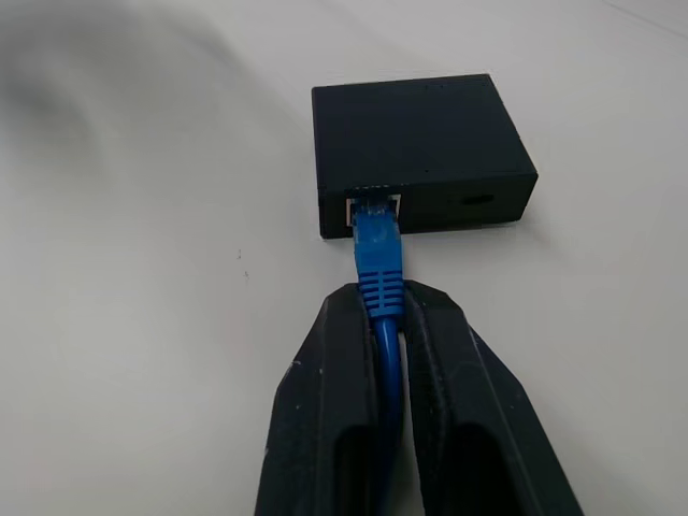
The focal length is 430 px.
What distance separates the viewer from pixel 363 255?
0.095 metres

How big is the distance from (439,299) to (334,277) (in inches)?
1.34

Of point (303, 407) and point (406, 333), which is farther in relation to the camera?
point (406, 333)

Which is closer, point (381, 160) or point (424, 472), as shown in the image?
point (424, 472)

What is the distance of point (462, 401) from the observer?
0.060 metres

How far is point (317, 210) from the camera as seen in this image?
12.1cm

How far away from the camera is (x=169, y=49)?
0.594 feet

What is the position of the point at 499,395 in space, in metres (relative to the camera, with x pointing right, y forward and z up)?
(0.024, 0.063, -0.020)

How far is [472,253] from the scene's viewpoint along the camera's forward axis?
4.40 inches

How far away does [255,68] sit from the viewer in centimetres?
17.0

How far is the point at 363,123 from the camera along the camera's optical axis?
112mm

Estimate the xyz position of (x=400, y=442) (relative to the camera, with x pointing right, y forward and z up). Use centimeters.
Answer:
(1.2, 8.1, -3.5)

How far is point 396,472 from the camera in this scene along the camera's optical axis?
7.8 centimetres

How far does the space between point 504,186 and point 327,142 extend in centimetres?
4.6

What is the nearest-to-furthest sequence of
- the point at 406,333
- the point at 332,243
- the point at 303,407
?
1. the point at 303,407
2. the point at 406,333
3. the point at 332,243

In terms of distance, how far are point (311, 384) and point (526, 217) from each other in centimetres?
8.4

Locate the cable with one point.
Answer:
(377, 252)

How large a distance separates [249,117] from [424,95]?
0.063 m
